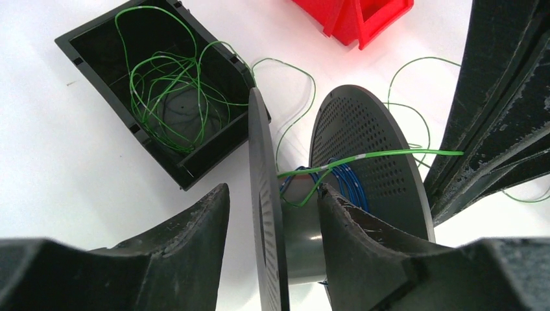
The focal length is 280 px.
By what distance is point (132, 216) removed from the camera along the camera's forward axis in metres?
0.291

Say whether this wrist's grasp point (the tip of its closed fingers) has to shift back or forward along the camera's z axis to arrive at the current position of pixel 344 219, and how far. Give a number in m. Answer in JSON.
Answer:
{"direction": "back", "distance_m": 0.056}

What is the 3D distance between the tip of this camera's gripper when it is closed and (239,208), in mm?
166

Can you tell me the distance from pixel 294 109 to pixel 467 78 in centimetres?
25.6

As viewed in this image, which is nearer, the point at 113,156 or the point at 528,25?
the point at 528,25

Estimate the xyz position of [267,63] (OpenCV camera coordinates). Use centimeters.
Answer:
(-1.2, -12.5, 37.2)

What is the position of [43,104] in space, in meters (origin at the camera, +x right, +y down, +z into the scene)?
(-0.270, -0.060, 0.319)

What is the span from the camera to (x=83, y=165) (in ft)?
0.991

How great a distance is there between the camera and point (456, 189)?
11.9 cm

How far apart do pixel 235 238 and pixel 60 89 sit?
273 mm

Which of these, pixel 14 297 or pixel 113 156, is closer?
pixel 14 297

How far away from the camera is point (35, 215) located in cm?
28.0

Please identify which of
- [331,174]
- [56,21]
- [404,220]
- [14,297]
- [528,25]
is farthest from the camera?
[56,21]

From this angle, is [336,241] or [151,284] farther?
[336,241]

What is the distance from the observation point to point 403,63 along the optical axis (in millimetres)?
399

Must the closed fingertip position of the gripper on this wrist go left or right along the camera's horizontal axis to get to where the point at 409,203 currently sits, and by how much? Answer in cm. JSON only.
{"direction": "right", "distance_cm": 6.7}

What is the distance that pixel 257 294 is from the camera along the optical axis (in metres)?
0.279

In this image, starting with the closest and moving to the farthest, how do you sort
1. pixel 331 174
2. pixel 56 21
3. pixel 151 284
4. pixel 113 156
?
1. pixel 151 284
2. pixel 331 174
3. pixel 113 156
4. pixel 56 21

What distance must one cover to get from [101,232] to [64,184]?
0.224ft

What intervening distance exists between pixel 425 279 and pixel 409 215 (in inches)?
3.87

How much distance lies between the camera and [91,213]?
0.941ft

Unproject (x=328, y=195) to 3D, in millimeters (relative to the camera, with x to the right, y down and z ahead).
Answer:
(23, 17, 122)

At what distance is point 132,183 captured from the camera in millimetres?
302

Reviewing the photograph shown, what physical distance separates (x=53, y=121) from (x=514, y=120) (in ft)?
1.320

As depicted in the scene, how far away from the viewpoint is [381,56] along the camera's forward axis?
399mm

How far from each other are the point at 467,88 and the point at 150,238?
12.2 cm

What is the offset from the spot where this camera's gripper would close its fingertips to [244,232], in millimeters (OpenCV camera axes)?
(-32, 64, 148)
